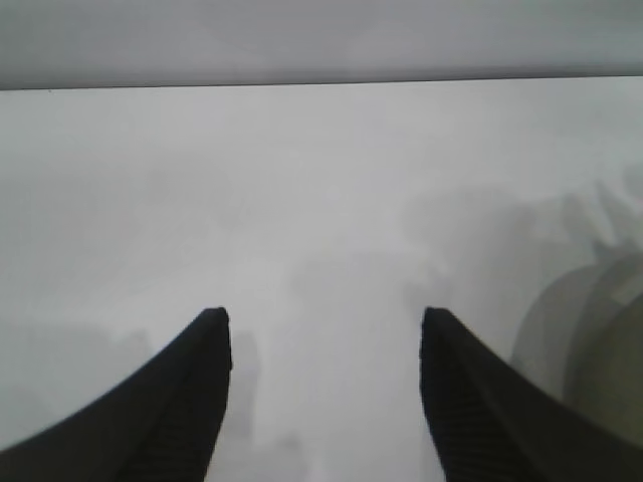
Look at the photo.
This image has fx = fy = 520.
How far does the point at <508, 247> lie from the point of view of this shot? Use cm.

roughly 34 cm

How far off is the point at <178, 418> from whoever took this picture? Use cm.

roughly 8 cm

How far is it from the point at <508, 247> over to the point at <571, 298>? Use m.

roughly 0.05 m

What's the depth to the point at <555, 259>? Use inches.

roughly 14 in

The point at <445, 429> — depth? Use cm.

roughly 11 cm

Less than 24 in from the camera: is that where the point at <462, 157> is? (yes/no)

yes

